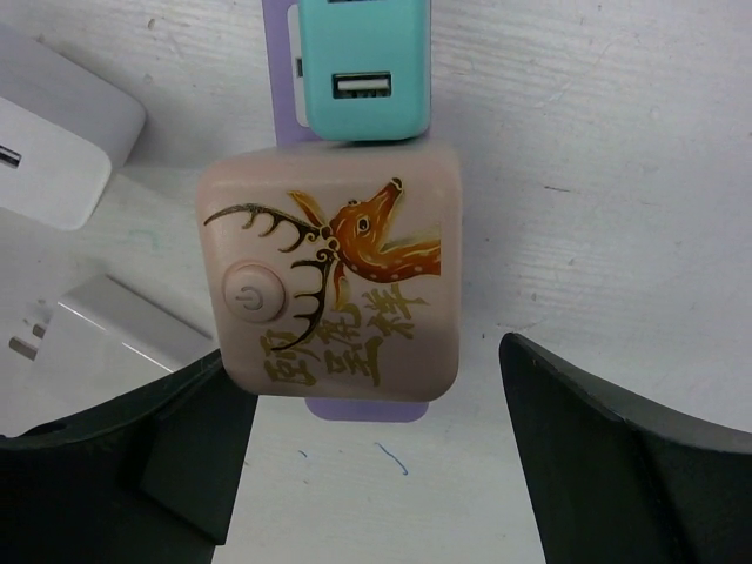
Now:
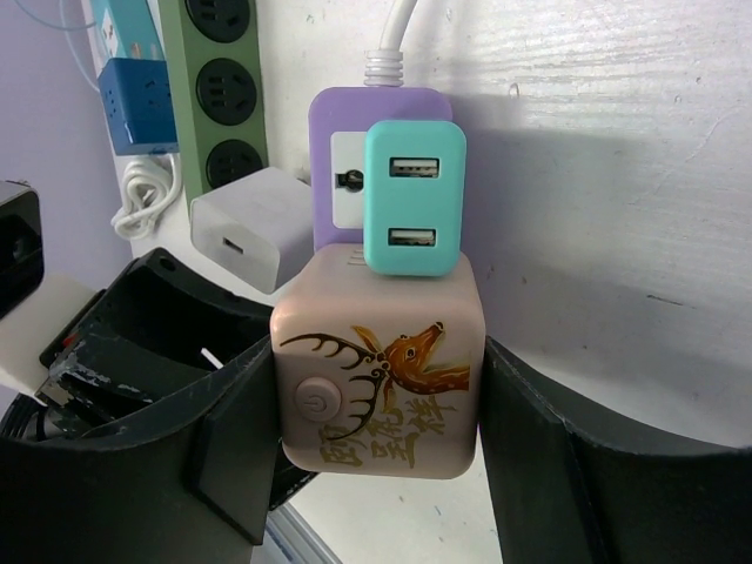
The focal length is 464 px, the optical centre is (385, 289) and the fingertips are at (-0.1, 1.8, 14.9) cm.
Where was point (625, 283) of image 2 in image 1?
[528, 178]
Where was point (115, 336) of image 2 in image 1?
out of view
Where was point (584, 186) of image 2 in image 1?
[499, 91]
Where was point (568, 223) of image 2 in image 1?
[481, 125]
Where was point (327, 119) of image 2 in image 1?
out of view
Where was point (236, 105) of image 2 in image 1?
out of view
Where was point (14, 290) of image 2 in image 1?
out of view
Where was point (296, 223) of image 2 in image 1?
[106, 119]
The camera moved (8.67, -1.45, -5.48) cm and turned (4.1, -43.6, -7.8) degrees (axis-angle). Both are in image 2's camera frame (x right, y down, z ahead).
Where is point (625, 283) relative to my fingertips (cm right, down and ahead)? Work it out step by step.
Same point in image 1: (528, 178)
Lens distortion: small
Without the rotation = (528, 178) rotated by (-4.1, 43.6, 7.8) degrees = (1234, 205)
Parallax in x = 1234 − 625 = 609 px
Pixels from centre = 1234 − 385 = 849 px
Depth = (focal length × move right − pixels from centre × move ahead) / parallax = (464 × 8.67 − 849 × (-5.48)) / 609 = (4022.88 − (-4652.52)) / 609 = 8675.4 / 609 = 14.2 cm
Right of the camera = (x − centre x) × depth / focal length = (625 − 385) × 14.2 / 464 = 7.3 cm
Down from the camera = (y − centre y) × depth / focal length = (283 − 289) × 14.2 / 464 = -0.2 cm
Offset = (right, down, depth) − fingertips = (7.3, -0.2, 14.2) − (-0.1, 1.8, 14.9) = (7.4, -2.0, -0.7) cm
Between the fingers? no
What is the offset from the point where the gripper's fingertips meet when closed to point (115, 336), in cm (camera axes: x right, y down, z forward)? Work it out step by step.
Same point in image 1: out of view, so can't triangulate
Depth by eye ≈ 16.4 cm
Right of the camera ≈ -9.7 cm
Down from the camera ≈ 1.7 cm
Offset = (right, down, depth) − fingertips = (-9.7, 1.7, 16.4) − (-0.1, 1.8, 14.9) = (-9.6, -0.1, 1.5) cm
Between the fingers? no
